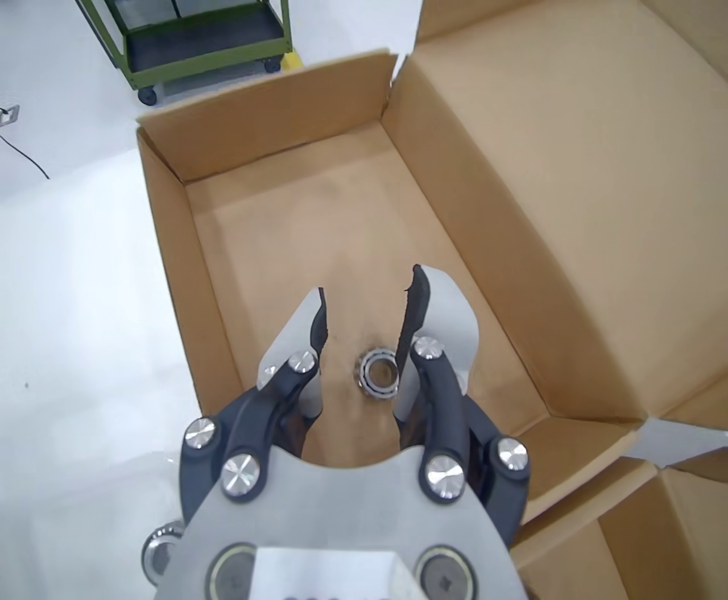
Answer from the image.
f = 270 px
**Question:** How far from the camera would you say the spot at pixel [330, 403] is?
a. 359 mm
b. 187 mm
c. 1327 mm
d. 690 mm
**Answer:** b

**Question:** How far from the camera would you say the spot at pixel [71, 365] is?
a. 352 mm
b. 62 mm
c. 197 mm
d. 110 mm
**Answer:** c

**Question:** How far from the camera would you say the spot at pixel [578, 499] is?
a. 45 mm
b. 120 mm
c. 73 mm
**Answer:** b

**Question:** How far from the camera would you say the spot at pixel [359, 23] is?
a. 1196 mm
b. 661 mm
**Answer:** a

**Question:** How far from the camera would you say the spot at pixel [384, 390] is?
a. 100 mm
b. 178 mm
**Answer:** b

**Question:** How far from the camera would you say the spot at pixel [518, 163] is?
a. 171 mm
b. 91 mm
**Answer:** a

